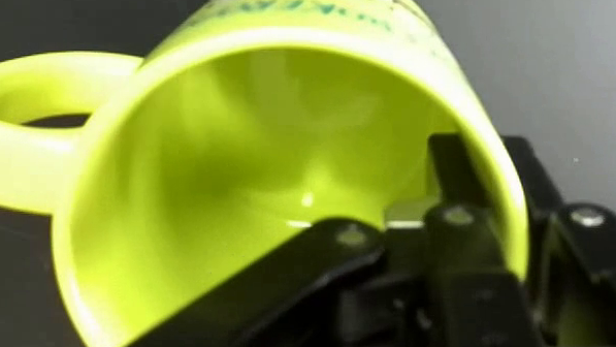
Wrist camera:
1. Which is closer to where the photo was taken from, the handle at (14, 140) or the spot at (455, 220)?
The spot at (455, 220).
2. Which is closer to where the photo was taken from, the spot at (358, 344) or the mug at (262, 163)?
The spot at (358, 344).
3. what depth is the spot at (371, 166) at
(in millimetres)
221 mm.
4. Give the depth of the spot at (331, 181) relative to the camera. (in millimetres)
224 mm.
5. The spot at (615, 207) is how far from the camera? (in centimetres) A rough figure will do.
26 cm.
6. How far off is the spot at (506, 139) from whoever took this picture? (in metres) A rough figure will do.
0.16 m.
